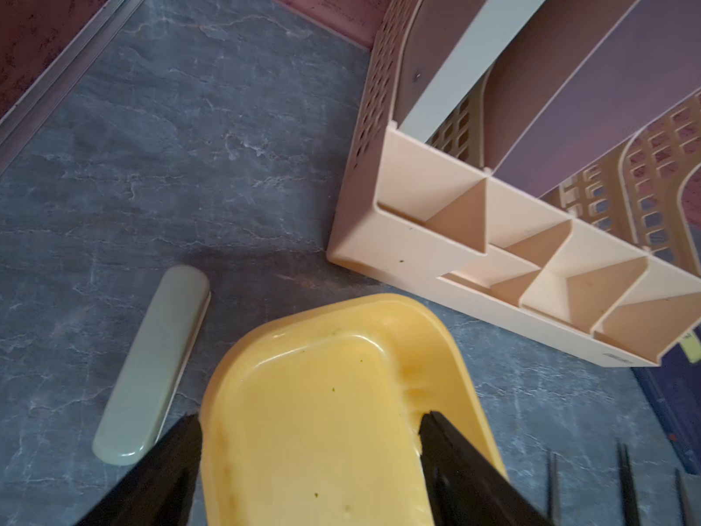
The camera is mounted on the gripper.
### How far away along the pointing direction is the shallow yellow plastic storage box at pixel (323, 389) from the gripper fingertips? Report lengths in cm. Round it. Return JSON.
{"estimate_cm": 10}

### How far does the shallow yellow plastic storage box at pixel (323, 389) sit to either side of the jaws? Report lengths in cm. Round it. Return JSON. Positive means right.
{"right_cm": 1}

